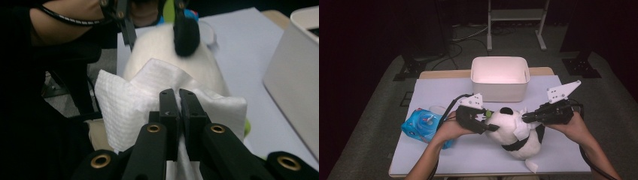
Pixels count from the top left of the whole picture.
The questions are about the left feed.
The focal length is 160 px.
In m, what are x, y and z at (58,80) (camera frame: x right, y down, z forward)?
(-0.861, -0.080, 1.384)

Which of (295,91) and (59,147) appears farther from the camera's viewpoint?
(59,147)

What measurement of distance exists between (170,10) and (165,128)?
6.55 inches

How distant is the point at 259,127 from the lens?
11.76 inches

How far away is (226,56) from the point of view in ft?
1.430

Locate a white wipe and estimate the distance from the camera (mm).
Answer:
(132,101), 106 mm

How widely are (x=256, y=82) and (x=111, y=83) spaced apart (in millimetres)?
353

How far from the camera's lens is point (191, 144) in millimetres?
77

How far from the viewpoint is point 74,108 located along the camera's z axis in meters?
1.242

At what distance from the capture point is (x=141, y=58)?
0.150m

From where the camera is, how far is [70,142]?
37.9cm

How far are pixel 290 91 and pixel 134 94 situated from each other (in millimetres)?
296

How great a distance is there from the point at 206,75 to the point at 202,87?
22 mm

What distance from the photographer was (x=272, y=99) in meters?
0.335

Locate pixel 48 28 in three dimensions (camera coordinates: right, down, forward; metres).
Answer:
(-0.242, -0.134, 0.354)

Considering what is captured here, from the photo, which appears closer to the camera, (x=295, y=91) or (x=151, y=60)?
(x=151, y=60)

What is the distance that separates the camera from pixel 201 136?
7.5 cm
